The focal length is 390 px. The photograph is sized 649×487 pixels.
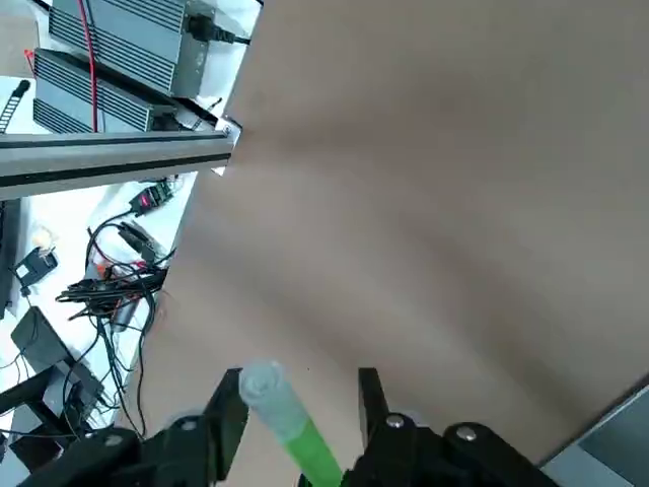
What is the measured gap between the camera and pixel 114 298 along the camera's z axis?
0.71 meters

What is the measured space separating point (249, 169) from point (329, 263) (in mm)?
175

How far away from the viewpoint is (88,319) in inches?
32.69

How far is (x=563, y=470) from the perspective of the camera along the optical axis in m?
0.48

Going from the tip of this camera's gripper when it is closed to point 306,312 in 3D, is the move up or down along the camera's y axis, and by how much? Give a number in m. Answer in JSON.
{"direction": "down", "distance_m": 0.047}

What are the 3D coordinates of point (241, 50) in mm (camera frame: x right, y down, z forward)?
(-112, -261, 522)

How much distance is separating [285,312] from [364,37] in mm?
393

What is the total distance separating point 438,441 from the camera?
105 mm

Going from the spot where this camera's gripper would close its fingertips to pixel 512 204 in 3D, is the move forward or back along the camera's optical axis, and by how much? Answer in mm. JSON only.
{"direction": "forward", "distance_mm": 279}

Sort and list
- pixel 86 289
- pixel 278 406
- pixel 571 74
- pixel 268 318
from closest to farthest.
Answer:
pixel 278 406, pixel 571 74, pixel 268 318, pixel 86 289

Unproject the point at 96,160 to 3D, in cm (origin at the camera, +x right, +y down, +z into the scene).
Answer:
(-21.6, -8.0, 36.7)

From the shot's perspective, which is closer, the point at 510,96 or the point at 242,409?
the point at 242,409

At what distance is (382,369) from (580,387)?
242 millimetres

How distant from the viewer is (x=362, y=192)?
0.50 meters

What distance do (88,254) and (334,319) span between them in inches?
20.90

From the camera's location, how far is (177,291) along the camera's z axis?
2.272 ft

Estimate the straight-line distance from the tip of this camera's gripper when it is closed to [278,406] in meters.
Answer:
0.03

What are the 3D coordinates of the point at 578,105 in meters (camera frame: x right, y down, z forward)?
(0.251, -0.139, 0.386)

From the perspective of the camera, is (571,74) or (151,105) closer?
(571,74)

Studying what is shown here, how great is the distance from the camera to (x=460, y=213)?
461mm

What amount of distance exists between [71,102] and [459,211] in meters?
0.60

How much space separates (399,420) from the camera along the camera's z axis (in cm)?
10.5

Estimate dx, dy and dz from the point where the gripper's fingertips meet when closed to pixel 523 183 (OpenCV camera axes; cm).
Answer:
(22.4, -12.2, 26.9)

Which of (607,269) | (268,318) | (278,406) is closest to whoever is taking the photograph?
(278,406)

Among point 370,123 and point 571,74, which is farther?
point 370,123

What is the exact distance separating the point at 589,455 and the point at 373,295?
31.8 centimetres

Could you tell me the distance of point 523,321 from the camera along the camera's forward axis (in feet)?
1.52
